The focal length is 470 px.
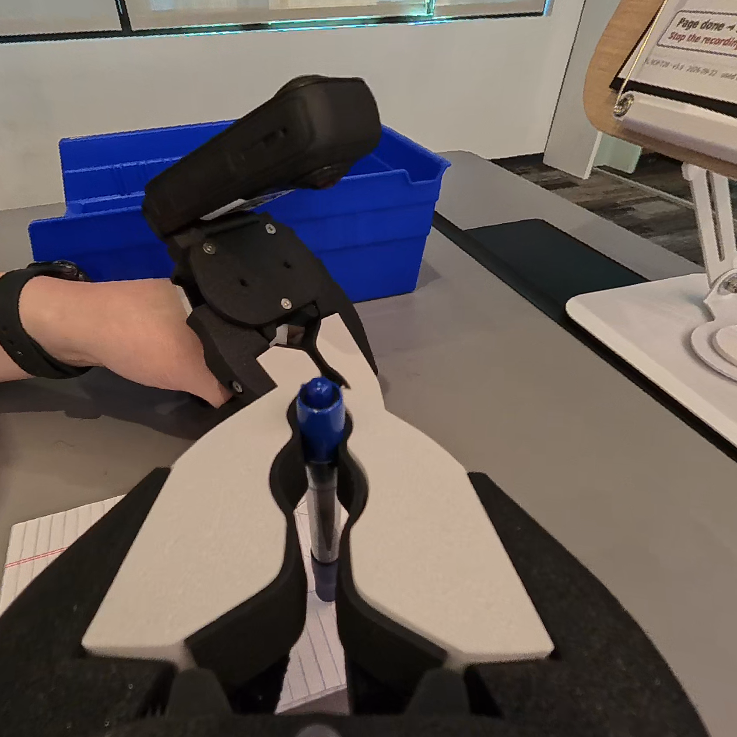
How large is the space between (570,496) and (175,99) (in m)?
2.83

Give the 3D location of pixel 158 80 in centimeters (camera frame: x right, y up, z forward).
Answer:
(-104.1, 136.4, 240.0)

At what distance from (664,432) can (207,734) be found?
315 mm

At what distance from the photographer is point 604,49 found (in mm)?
363

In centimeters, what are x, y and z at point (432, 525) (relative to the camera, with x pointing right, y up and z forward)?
(1.1, -2.8, 8.0)

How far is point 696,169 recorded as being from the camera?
332 mm

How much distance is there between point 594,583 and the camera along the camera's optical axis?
73 mm

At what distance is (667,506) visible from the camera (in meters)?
0.25

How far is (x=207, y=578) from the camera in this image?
0.07 m

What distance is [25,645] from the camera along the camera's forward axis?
53 mm

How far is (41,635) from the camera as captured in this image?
5.4cm

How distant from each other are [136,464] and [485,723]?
10.00 inches

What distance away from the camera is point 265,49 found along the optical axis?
2.53m

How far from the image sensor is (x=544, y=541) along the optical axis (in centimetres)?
7.9

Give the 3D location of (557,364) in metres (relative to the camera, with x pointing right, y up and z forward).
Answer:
(0.129, -0.003, 0.347)

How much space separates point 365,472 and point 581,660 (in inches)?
1.82

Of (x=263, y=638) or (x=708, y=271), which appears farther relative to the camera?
(x=708, y=271)

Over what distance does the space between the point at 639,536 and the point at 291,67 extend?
2.89 meters

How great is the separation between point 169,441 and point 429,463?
0.725 feet
